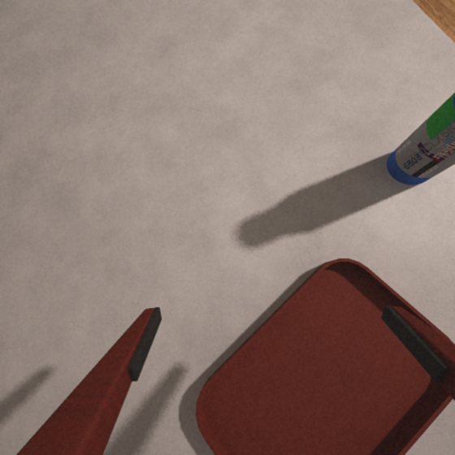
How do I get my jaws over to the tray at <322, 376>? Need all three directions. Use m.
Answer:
Right by 0.060 m / down by 0.110 m / forward by 0.043 m.
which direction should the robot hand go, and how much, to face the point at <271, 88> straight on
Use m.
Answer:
Right by 0.031 m / up by 0.138 m.
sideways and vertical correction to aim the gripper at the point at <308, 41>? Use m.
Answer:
Right by 0.080 m / up by 0.197 m.
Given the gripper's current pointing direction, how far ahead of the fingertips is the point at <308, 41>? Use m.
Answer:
0.270 m.
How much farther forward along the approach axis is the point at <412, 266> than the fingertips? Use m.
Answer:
0.092 m.
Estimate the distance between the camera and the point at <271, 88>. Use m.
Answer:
0.266 m.
